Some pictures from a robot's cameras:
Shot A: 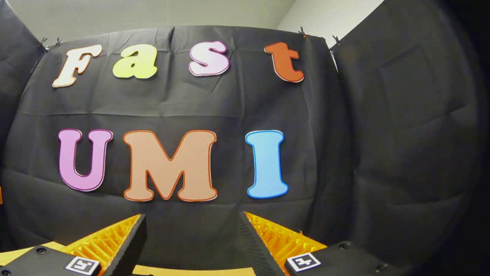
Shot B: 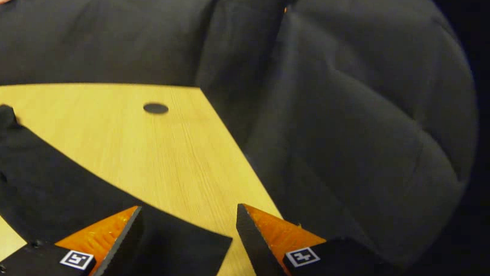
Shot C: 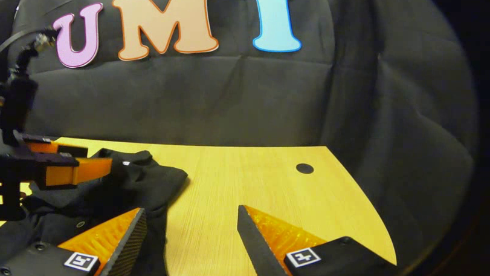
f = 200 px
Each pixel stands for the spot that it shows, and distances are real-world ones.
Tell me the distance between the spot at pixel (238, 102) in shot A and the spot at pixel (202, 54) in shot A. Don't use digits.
Thirty-six centimetres
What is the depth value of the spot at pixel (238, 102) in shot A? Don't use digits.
Eighty-three centimetres
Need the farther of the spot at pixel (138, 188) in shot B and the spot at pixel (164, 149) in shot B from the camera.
The spot at pixel (164, 149) in shot B
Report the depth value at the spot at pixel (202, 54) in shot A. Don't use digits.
Ninety-one centimetres
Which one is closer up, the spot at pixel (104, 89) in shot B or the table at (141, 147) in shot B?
The table at (141, 147) in shot B
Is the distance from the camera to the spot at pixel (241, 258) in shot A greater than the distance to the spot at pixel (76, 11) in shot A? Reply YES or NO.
NO
